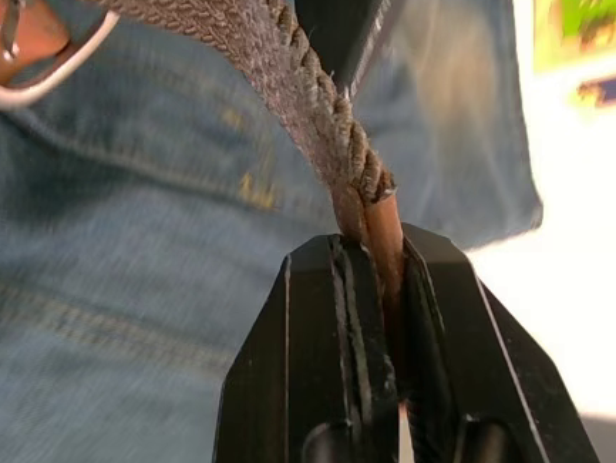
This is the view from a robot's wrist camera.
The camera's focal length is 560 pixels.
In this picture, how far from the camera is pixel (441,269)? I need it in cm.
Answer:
7.4 cm.
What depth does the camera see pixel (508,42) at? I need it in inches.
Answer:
19.0 in.
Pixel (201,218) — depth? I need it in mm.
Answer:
235 mm.
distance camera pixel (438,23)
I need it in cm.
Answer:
40.0 cm.
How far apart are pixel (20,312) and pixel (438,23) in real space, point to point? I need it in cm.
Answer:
33.7 cm.
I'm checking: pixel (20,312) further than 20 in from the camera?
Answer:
No.
